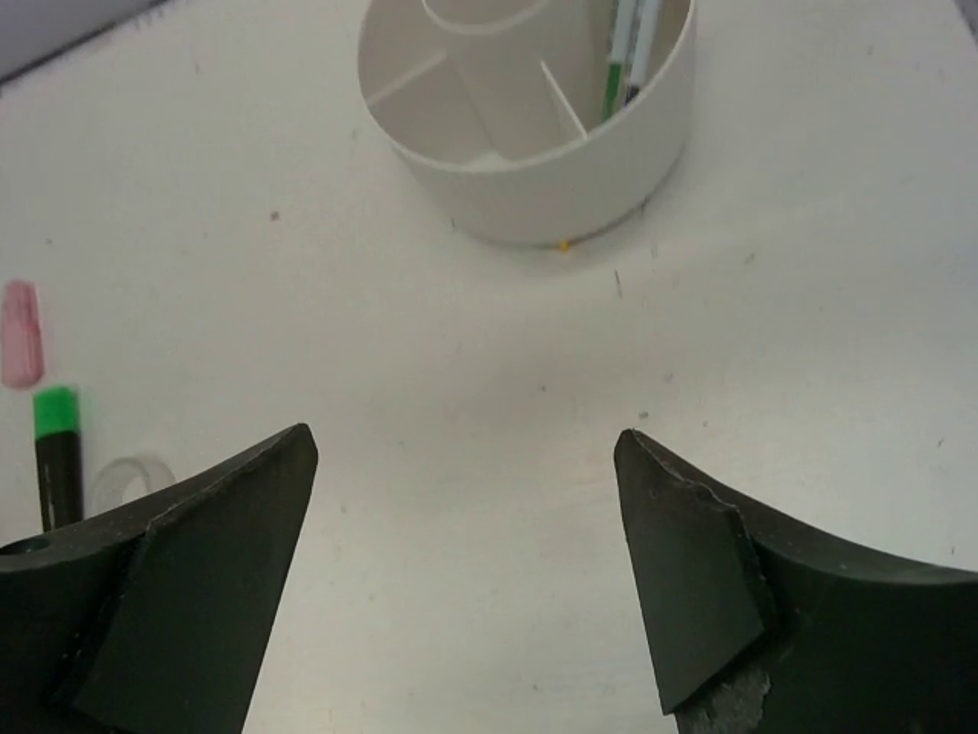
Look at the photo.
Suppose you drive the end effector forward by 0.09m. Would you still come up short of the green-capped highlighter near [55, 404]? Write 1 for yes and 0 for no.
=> 1
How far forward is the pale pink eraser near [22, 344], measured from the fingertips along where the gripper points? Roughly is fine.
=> About 0.20m
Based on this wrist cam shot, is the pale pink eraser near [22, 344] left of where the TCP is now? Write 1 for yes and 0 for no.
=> 1
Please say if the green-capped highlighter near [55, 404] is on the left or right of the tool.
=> Left
